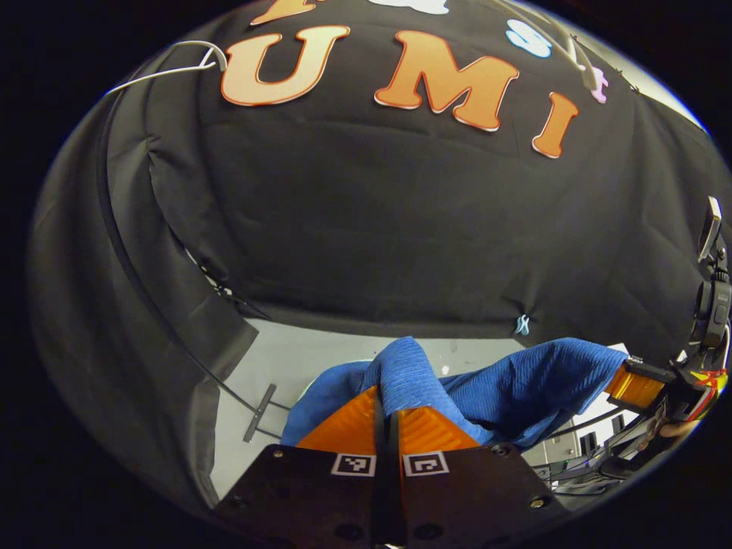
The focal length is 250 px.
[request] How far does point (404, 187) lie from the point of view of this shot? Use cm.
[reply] 63.9
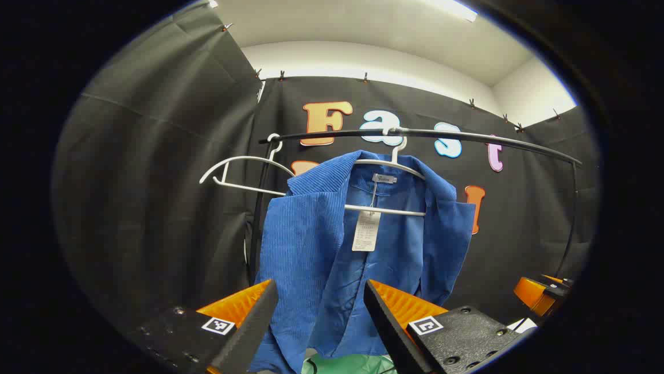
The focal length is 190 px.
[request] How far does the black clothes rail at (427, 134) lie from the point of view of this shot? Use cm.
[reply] 31.1
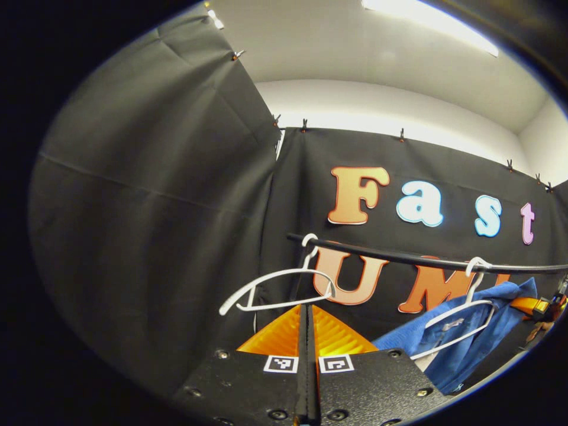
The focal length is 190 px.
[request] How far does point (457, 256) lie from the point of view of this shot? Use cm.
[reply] 52.5
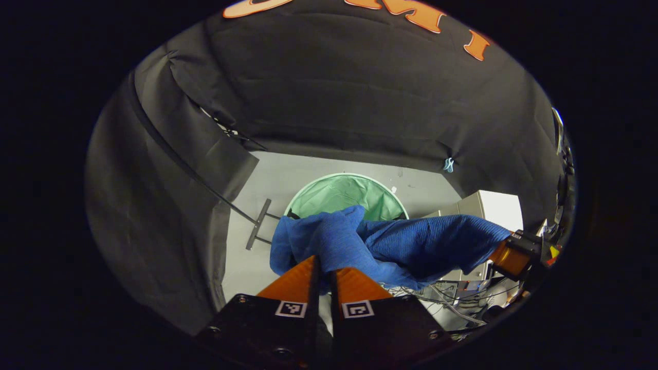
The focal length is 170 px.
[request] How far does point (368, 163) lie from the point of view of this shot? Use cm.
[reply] 106.8
